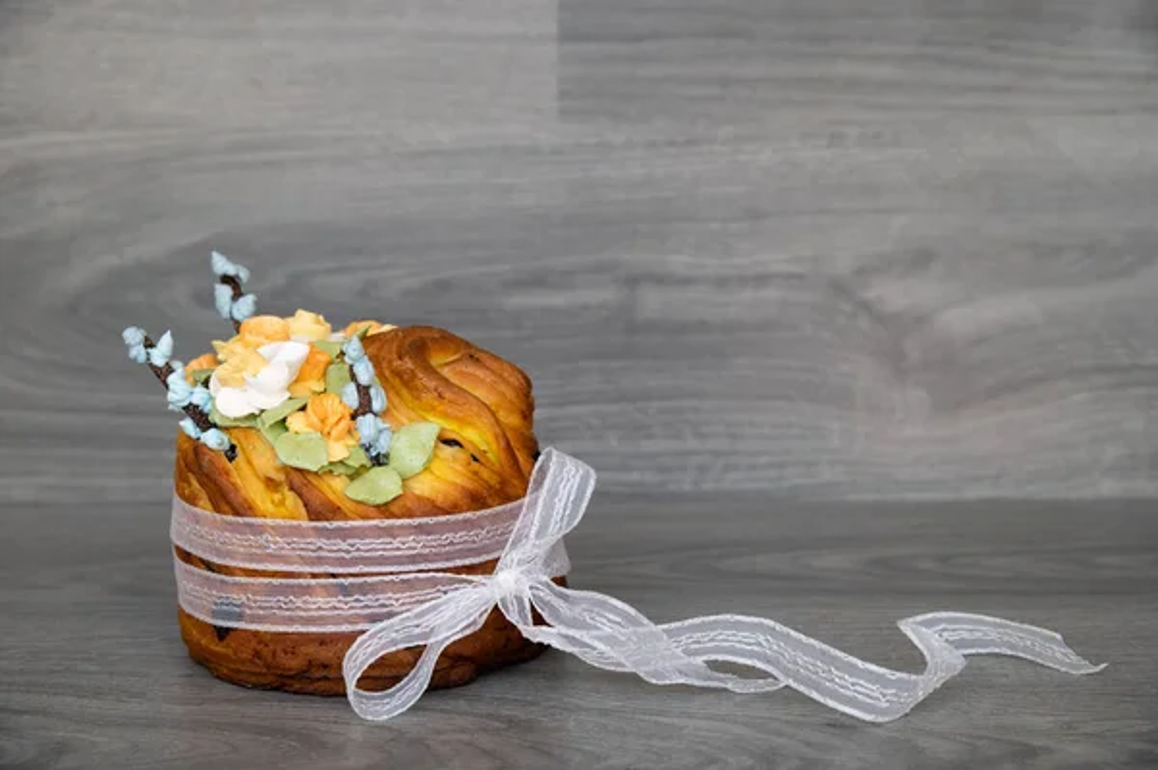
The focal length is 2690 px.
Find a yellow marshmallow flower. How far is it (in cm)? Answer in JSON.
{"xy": [327, 425], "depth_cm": 103.3}
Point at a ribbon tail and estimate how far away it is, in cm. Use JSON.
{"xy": [782, 653], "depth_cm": 105.2}
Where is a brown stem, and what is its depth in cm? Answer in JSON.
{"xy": [190, 408], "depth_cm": 104.3}
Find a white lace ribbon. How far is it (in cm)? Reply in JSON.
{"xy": [560, 612], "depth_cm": 106.1}
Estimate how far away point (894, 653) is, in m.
1.13
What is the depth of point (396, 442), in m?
1.04
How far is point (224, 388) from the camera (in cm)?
104.6
